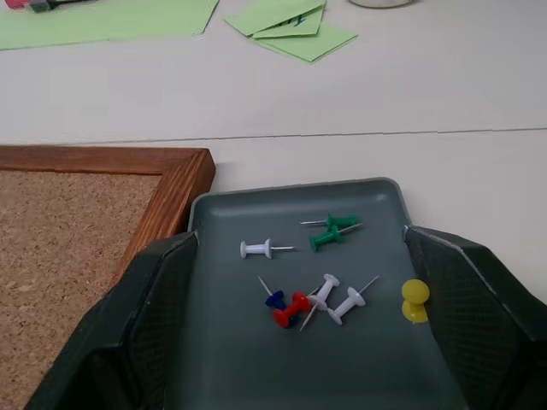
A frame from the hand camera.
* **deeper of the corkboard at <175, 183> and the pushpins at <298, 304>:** The corkboard
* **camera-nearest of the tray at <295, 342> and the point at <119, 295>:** The point at <119, 295>
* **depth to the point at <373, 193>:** 6.7 inches
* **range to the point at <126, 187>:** 6.9 inches
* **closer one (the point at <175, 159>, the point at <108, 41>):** The point at <175, 159>
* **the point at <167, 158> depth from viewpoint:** 7.2 inches
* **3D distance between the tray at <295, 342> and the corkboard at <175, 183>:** 3.7 inches
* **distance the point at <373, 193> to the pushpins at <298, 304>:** 2.7 inches
